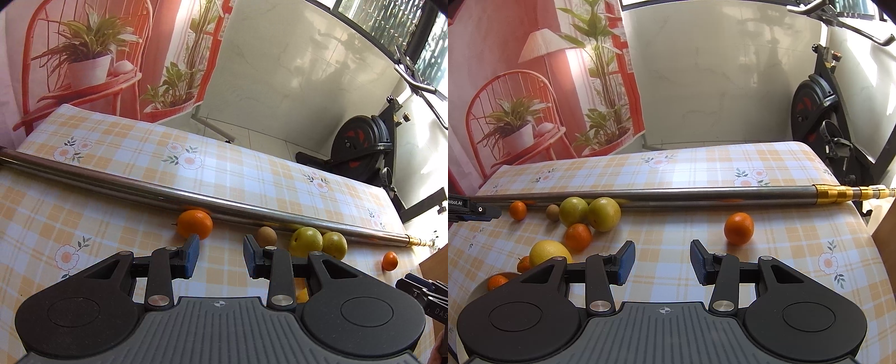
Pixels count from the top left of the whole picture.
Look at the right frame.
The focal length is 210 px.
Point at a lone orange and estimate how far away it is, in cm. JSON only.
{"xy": [738, 228], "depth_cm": 22.0}
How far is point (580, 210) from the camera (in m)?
0.277
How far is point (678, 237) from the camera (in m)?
0.260
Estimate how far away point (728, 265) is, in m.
0.084
